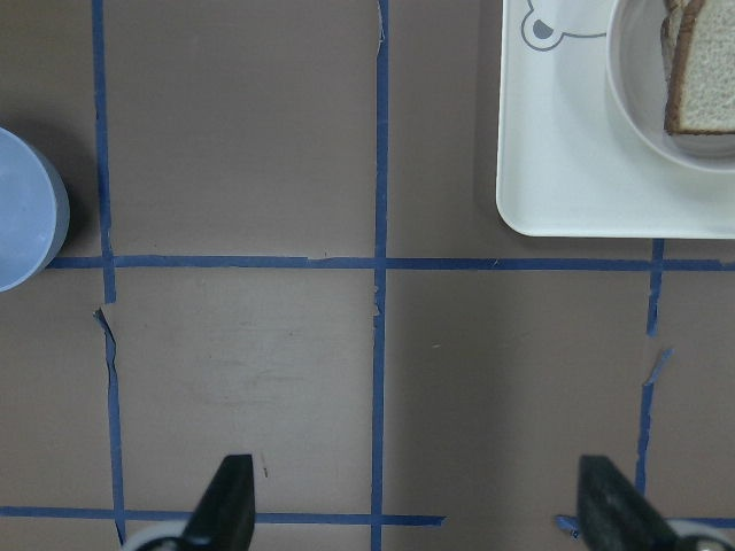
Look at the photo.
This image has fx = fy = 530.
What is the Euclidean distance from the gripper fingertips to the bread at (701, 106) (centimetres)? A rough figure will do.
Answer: 40 cm
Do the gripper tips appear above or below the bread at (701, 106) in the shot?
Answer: below
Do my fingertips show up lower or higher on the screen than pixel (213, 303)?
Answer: lower
